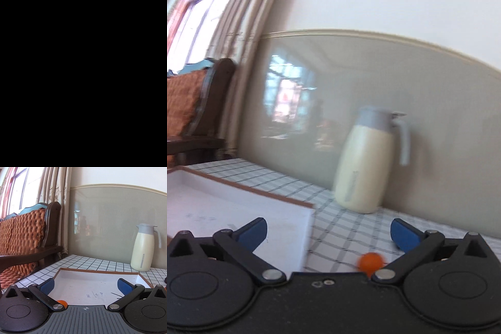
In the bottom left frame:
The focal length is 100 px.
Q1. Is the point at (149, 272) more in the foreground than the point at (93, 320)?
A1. no

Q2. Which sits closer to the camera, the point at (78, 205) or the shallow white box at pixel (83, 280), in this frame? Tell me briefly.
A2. The nearer one is the shallow white box at pixel (83, 280).

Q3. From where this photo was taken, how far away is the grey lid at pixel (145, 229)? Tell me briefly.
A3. Looks like 0.433 m.

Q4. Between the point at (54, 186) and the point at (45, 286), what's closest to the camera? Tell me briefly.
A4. The point at (45, 286) is closer.

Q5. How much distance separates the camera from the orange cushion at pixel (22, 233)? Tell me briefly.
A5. Roughly 0.670 m.

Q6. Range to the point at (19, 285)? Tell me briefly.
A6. About 0.276 m.

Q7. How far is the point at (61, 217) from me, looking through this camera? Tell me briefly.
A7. The camera is 0.695 m from the point at (61, 217).

